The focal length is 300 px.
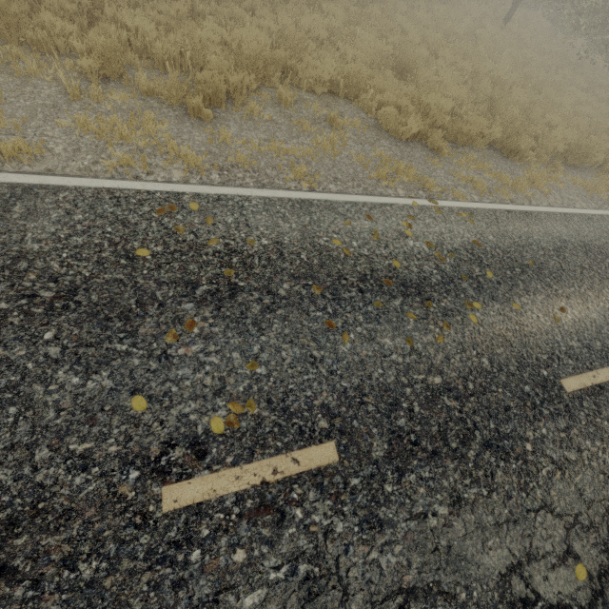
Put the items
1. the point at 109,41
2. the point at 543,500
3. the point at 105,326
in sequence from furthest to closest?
1. the point at 109,41
2. the point at 543,500
3. the point at 105,326

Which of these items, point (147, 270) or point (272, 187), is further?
point (272, 187)

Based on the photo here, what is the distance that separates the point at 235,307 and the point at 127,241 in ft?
4.77

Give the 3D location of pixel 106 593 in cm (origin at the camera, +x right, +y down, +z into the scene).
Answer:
(-131, 191, 202)

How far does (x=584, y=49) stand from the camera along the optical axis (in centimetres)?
1510

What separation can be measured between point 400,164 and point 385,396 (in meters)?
4.86

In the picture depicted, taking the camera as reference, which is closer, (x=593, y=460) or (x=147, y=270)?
(x=147, y=270)

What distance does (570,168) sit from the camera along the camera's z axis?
364 inches

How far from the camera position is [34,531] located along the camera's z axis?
6.76 feet

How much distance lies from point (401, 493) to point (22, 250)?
440 centimetres

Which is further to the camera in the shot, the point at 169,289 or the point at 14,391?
the point at 169,289

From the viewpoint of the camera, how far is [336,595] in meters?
2.36

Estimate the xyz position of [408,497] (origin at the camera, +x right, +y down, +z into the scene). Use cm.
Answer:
(98, 181, 287)

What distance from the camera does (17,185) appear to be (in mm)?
3477

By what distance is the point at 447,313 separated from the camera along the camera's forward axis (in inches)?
167

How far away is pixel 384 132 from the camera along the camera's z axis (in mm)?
7016

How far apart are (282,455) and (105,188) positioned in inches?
148

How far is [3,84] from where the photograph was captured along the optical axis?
14.5 ft

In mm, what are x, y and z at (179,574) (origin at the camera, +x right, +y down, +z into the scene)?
(-888, 1914, 2160)

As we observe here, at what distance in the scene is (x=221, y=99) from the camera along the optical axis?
5.52 m

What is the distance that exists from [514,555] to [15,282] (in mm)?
5374

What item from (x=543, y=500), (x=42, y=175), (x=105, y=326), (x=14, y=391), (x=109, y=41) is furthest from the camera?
(x=109, y=41)

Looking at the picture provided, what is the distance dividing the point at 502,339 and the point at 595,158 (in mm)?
9554
